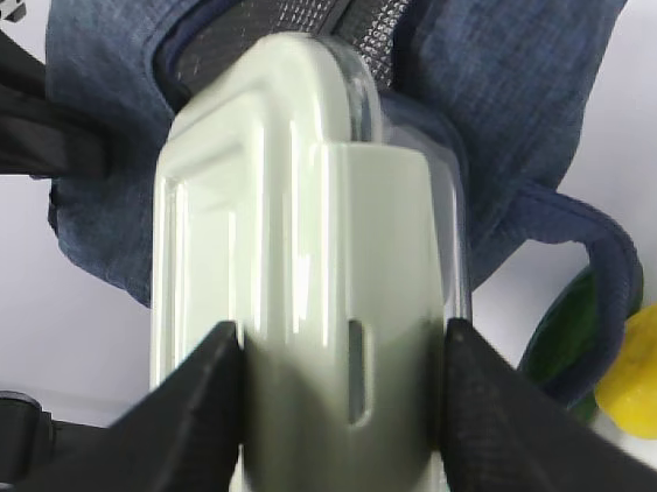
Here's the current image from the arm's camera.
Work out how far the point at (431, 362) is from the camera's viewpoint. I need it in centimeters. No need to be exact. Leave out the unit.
11
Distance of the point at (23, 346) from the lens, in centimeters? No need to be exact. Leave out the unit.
95
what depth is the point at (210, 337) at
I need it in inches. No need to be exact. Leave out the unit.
4
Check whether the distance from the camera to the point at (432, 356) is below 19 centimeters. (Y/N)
Y
